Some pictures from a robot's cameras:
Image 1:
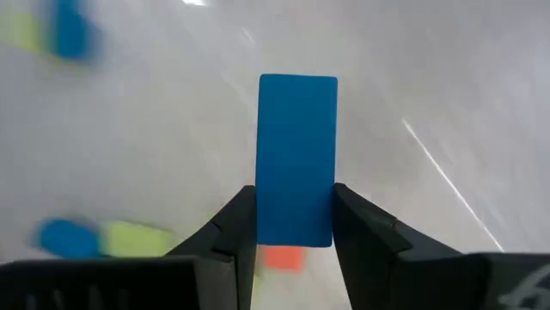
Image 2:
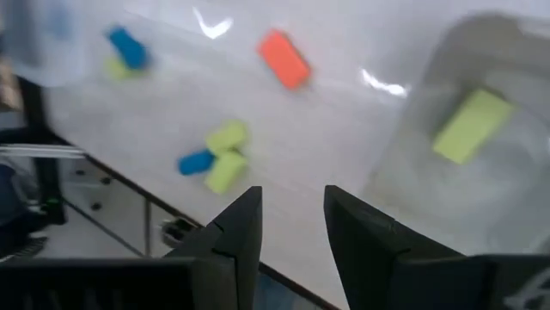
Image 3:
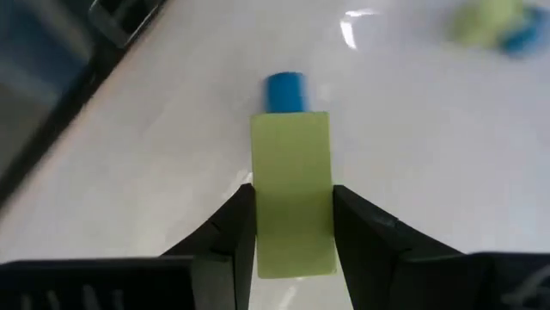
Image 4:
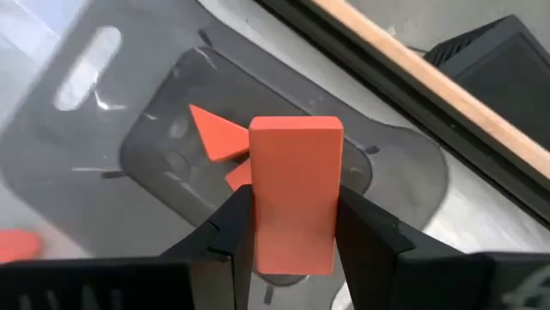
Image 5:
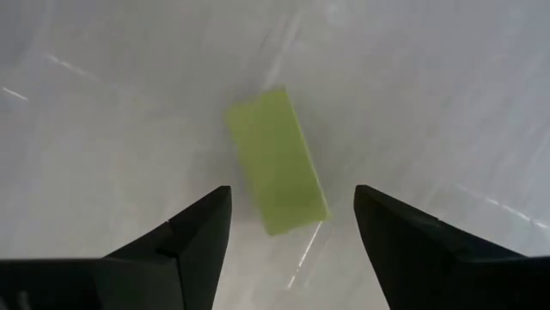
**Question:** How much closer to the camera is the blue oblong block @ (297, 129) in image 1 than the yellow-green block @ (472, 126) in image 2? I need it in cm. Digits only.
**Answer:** 12.6

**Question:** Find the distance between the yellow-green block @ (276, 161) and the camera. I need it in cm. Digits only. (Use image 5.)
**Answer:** 12.1

